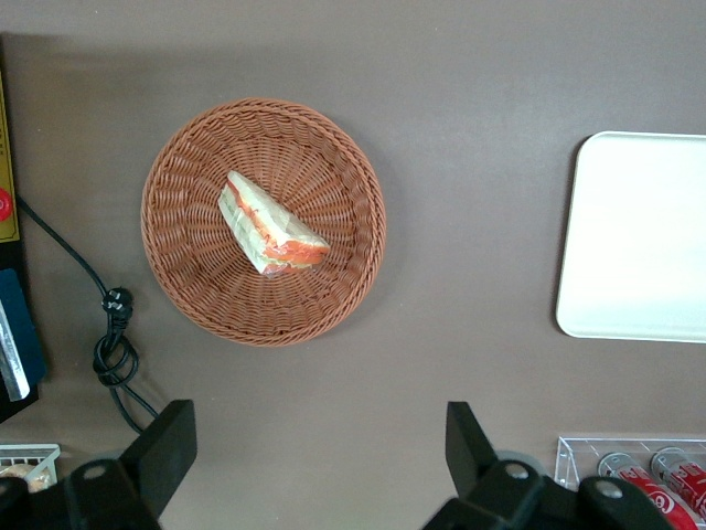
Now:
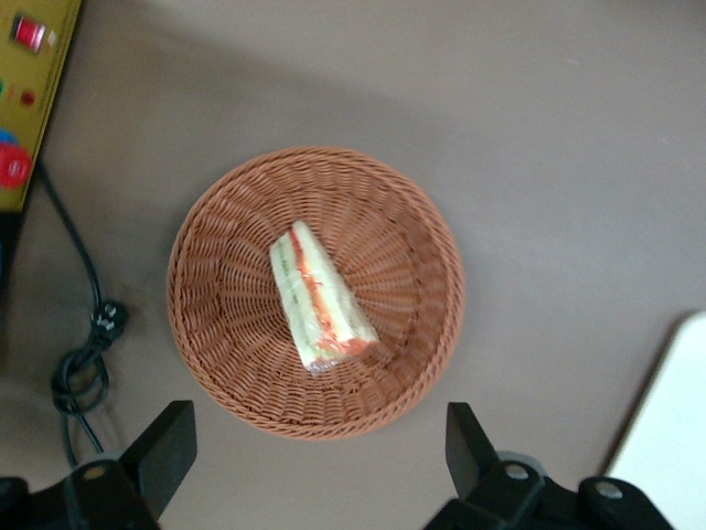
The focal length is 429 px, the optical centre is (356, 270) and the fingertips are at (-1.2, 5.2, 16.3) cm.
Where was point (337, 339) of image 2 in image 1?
[278, 244]
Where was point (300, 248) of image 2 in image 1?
[237, 191]
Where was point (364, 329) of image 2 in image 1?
[306, 236]
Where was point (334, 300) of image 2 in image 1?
[269, 217]
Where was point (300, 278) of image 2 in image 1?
[241, 212]
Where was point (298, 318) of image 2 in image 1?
[247, 241]
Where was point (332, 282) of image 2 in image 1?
[266, 206]
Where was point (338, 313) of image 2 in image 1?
[273, 225]
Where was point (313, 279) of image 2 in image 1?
[251, 209]
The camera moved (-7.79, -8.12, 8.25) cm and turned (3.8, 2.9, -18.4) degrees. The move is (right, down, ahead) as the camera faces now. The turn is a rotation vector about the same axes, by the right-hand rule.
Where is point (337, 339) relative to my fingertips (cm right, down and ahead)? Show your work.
Match in image 1: (278, 244)
Lens distortion: small
Without the rotation = (278, 244) rotated by (-3.8, -2.9, 18.4) degrees = (264, 245)
Parallax in y = 245 - 339 = -94 px
Pixels from centre = 245 - 270 = -25 px
Depth = (focal length * move down - pixels from centre * move ahead) / parallax = (429 * (-8.12) - (-25) * 8.25) / (-94) = (-3483.48 - (-206.25)) / (-94) = -3277.23 / (-94) = 34.9 cm
Right of the camera = (x - centre x) * depth / focal length = (337 - 356) * 34.9 / 429 = -1.5 cm
Down from the camera = (y - centre y) * depth / focal length = (339 - 270) * 34.9 / 429 = 5.6 cm
Offset = (right, down, depth) - fingertips = (-1.5, 5.6, 34.9) - (-1.2, 5.2, 16.3) = (-0.3, 0.4, 18.6) cm
Between the fingers? no
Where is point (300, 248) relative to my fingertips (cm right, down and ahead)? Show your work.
Match in image 1: (237, 191)
Lens distortion: small
Without the rotation = (237, 191) rotated by (-3.8, -2.9, 18.4) degrees = (242, 182)
Parallax in y = 182 - 248 = -66 px
Pixels from centre = 182 - 270 = -88 px
Depth = (focal length * move down - pixels from centre * move ahead) / parallax = (429 * (-8.12) - (-88) * 8.25) / (-66) = (-3483.48 - (-726)) / (-66) = -2757.48 / (-66) = 41.8 cm
Right of the camera = (x - centre x) * depth / focal length = (300 - 356) * 41.8 / 429 = -5.5 cm
Down from the camera = (y - centre y) * depth / focal length = (248 - 270) * 41.8 / 429 = -2.1 cm
Offset = (right, down, depth) - fingertips = (-5.5, -2.1, 41.8) - (-1.2, 5.2, 16.3) = (-4.3, -7.3, 25.5) cm
Between the fingers? no
